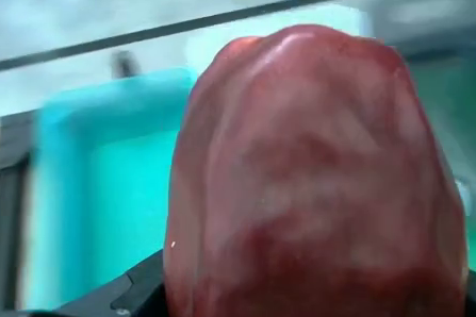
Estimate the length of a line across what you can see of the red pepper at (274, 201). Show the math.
Physical size ≈ 5.9 cm
Edge pixels: (169, 201), (461, 201)
Size in pixels = 461 - 169 = 292 px
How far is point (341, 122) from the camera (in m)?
0.062
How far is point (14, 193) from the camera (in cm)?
30.7
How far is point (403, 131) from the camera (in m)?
0.063
